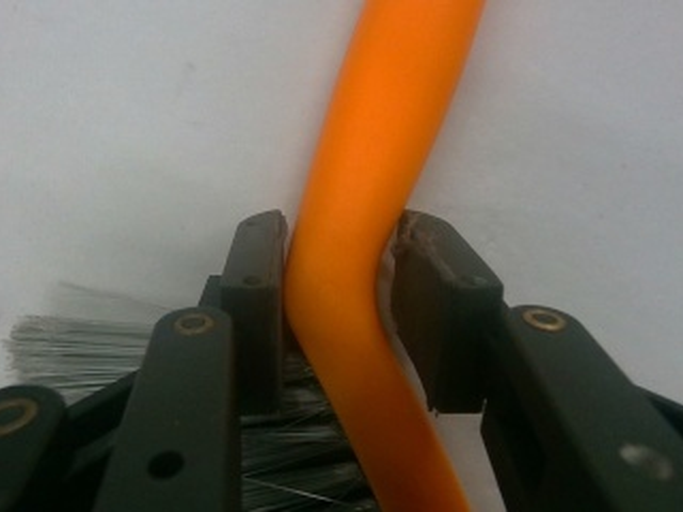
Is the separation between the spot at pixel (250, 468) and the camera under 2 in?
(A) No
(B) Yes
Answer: A
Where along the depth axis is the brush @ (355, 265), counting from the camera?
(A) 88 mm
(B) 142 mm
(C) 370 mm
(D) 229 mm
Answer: A
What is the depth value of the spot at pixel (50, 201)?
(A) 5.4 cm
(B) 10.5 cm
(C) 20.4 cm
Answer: B
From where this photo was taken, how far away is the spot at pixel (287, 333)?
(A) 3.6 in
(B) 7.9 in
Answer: A
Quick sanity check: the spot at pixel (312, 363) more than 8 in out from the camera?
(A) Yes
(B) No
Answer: B
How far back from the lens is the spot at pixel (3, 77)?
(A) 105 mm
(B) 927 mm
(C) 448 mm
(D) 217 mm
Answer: A
